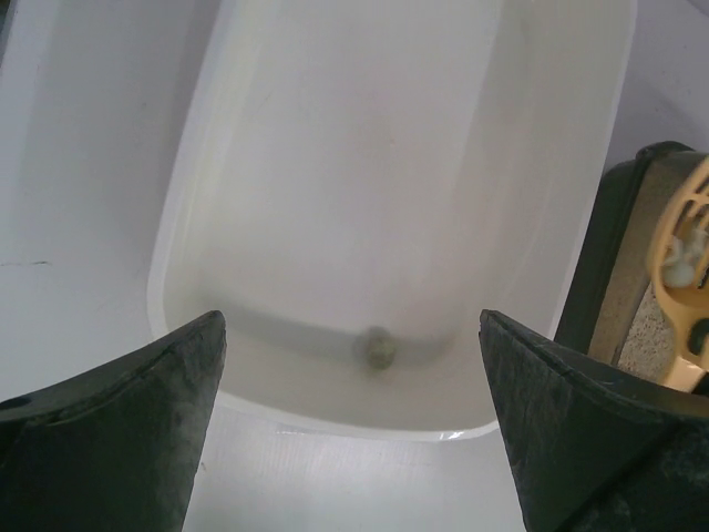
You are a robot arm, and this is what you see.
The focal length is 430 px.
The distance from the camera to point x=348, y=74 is 37.2 cm.
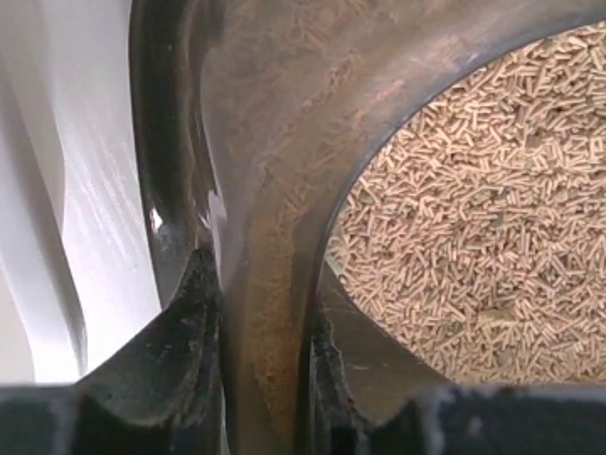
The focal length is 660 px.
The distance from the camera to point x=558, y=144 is 20.4 cm.
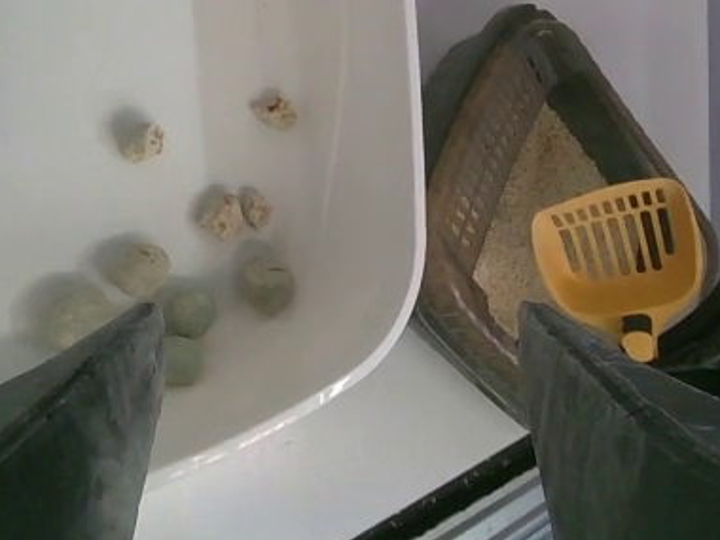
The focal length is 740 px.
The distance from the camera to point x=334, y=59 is 40.7 cm.
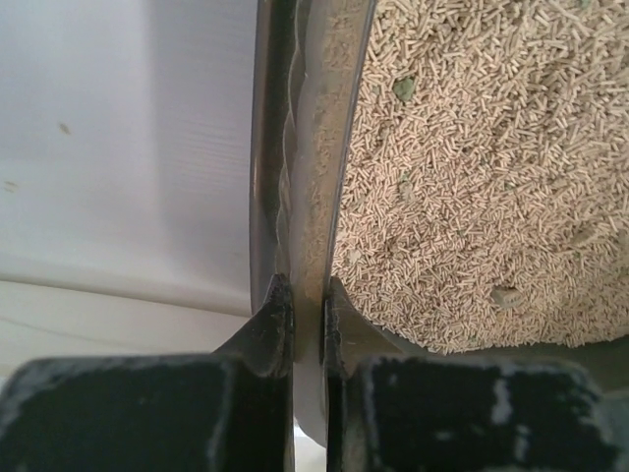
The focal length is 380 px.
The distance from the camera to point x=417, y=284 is 23.3 cm.
